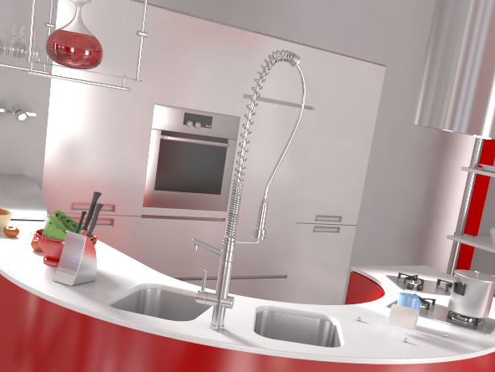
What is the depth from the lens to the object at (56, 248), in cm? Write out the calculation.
Opposite edges: (35, 236), (94, 244)
True size across the view ≈ 23.7 cm
Size in the image = √((94 − 35)² + (244 − 236)²) = 60 px
Focal length ≈ 740 px
Depth = focal length × true size ÷ size in the image = 740 × 23.7 ÷ 60 = 292.3 cm
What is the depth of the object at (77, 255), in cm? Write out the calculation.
Opposite edges: (71, 231), (71, 285)
True size across the view ≈ 19.7 cm
Size in the image = 285 − 231 = 54 px
Depth = focal length × true size ÷ size in the image = 740 × 19.7 ÷ 54 = 270.0 cm
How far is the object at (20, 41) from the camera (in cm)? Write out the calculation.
Opposite edges: (21, 24), (20, 58)
True size across the view ≈ 14.4 cm
Size in the image = √((21 − 20)² + (58 − 24)²) = 34 px
Depth = focal length × true size ÷ size in the image = 740 × 14.4 ÷ 34 = 313.4 cm
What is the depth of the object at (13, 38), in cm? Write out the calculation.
Opposite edges: (14, 22), (11, 56)
True size across the view ≈ 14.6 cm
Size in the image = √((14 − 11)² + (56 − 22)²) = 34 px
Depth = focal length × true size ÷ size in the image = 740 × 14.6 ÷ 34 = 317.8 cm
